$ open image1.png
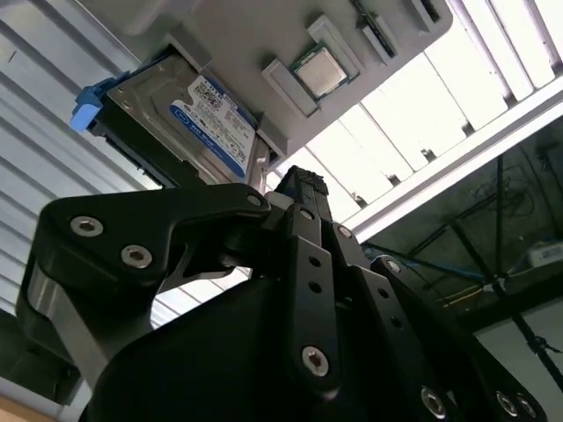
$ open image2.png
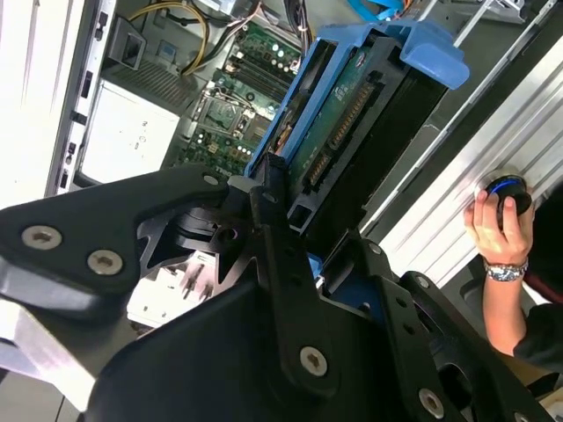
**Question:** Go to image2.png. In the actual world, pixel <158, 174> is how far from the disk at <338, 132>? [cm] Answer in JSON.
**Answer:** {"value_cm": 6.2}

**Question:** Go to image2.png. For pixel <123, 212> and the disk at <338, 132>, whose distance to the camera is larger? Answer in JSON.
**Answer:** {"value": "disk at <338, 132>"}

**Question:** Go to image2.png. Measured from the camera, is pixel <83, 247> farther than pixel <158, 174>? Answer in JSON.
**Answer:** {"value": false}

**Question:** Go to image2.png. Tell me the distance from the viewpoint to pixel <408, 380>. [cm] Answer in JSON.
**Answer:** {"value_cm": 7.0}

